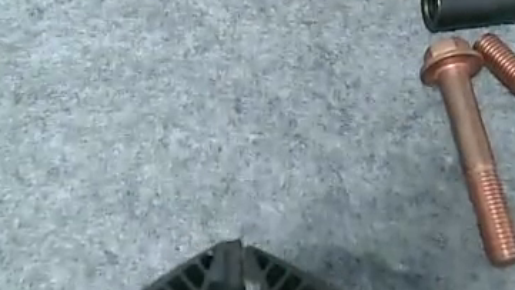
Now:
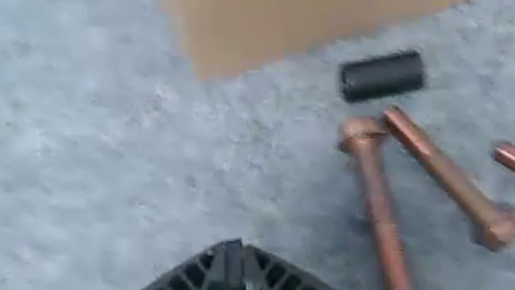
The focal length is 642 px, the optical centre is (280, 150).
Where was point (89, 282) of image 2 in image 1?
[106, 214]
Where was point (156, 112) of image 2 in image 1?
[198, 27]
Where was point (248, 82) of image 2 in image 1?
[312, 1]
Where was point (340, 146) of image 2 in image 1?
[422, 76]
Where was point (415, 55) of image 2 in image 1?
out of view
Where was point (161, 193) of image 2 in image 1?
[202, 118]
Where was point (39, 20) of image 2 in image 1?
out of view
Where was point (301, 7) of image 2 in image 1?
out of view
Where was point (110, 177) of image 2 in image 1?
[141, 96]
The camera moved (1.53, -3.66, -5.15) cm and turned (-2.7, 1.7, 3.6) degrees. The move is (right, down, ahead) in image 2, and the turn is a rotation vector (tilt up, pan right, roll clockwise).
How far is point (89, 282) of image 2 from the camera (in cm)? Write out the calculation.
In image 1: (106, 214)
Lens distortion: small
With the camera's turn undone = (106, 214) rotated by (2.7, -1.7, -3.6) degrees = (90, 195)
Parallax in y = 195 − 282 = -87 px
Pixels from centre = 195 − 150 = 45 px
Depth = (focal length × move down − pixels from centre × move ahead) / parallax = (642 × (-3.66) − 45 × (-5.15)) / (-87) = (-2349.72 − (-231.75)) / (-87) = -2117.97 / (-87) = 24.3 cm
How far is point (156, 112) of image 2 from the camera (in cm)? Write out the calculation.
In image 1: (198, 27)
Lens distortion: small
With the camera's turn undone = (198, 27) rotated by (2.7, -1.7, -3.6) degrees = (169, 1)
Parallax in y = 1 − 112 = -111 px
Pixels from centre = 1 − 150 = -149 px
Depth = (focal length × move down − pixels from centre × move ahead) / parallax = (642 × (-3.66) − (-149) × (-5.15)) / (-111) = (-2349.72 − 767.35) / (-111) = -3117.07 / (-111) = 28.1 cm
